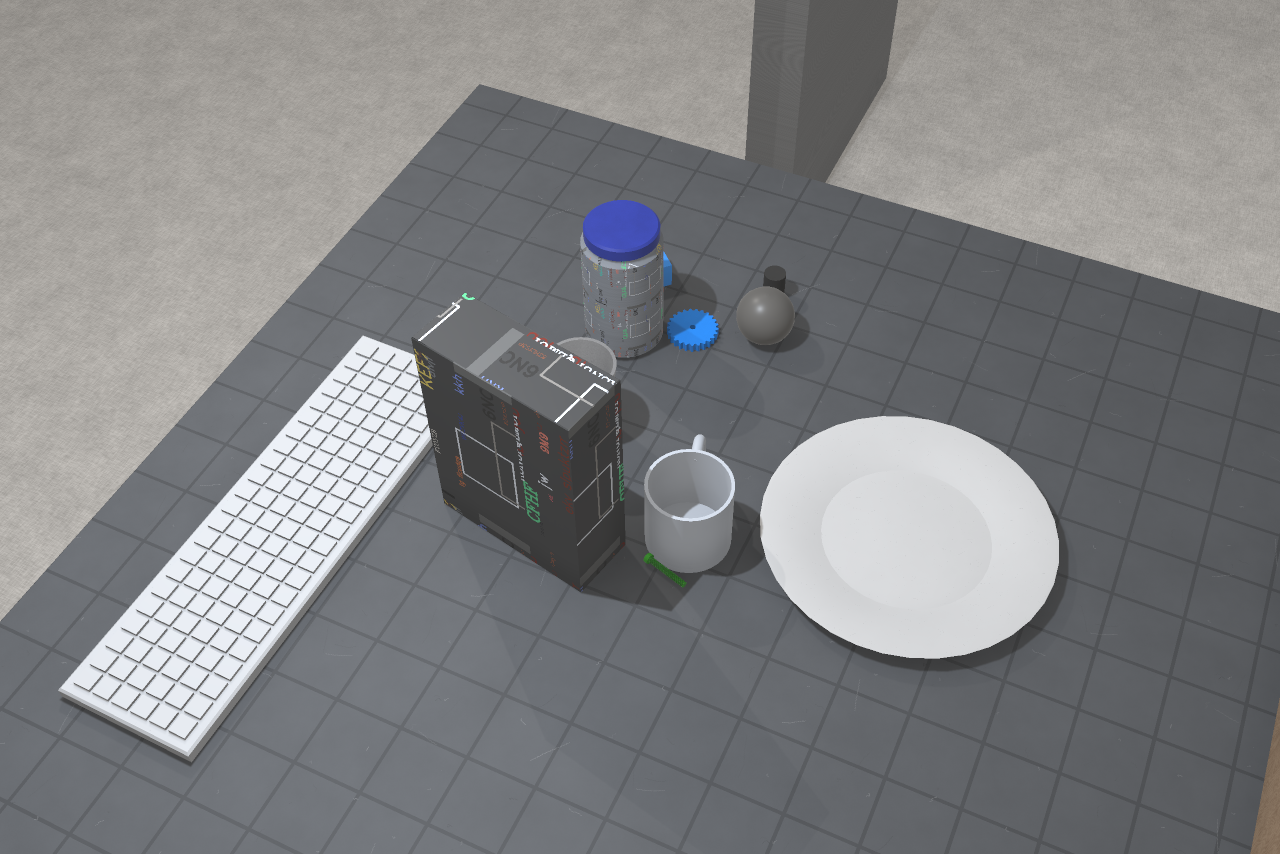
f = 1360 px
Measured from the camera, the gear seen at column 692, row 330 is 1.3 m away.
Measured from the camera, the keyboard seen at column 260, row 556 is 1.2 m away.
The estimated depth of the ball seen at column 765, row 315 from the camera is 1.3 m.
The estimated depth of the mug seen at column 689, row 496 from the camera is 1.2 m.
